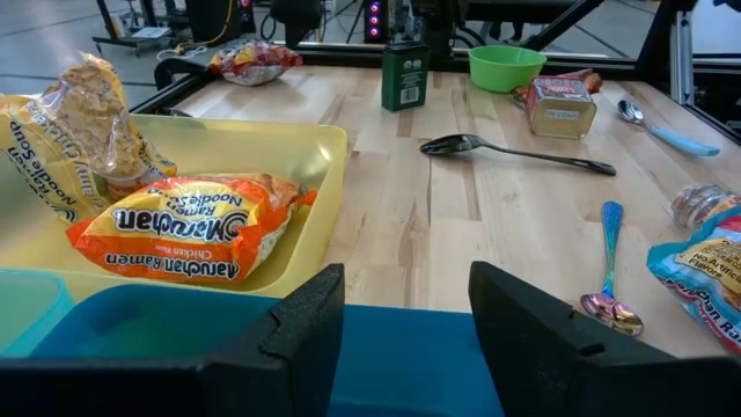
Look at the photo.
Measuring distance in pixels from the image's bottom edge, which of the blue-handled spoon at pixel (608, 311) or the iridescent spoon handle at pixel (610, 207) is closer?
the blue-handled spoon

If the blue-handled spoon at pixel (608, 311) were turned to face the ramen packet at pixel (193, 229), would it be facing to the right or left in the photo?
left

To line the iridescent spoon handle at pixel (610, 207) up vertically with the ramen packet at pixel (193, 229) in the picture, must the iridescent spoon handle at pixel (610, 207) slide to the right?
no

